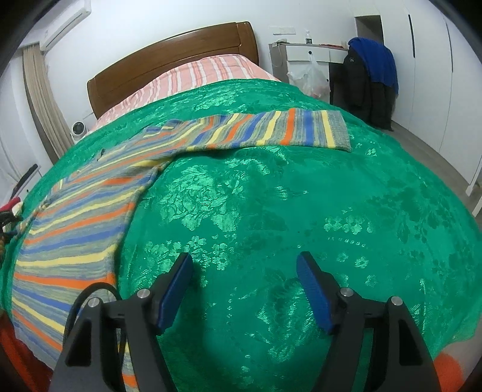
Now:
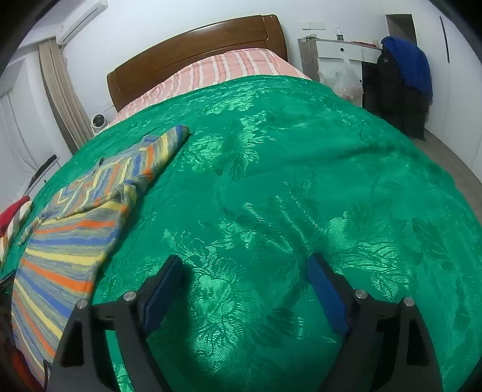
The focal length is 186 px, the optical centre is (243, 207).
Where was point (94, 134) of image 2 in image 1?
[74, 142]
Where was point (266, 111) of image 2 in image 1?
[245, 104]
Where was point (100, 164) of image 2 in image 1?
[101, 154]
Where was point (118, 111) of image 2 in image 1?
[98, 118]
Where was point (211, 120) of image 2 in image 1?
[203, 113]
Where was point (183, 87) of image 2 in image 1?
[162, 92]
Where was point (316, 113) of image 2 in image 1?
[283, 104]
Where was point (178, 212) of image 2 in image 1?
[197, 158]
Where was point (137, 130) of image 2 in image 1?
[131, 127]
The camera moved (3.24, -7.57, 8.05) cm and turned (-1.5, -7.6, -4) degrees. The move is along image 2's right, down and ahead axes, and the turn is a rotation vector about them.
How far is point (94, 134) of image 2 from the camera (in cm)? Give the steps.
Match in image 1: (74, 142)
Lens distortion: too large to triangulate
Depth: about 161.6 cm
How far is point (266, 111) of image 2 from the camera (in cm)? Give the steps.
Match in image 1: (245, 104)
Lens distortion: too large to triangulate
Depth: about 27.9 cm
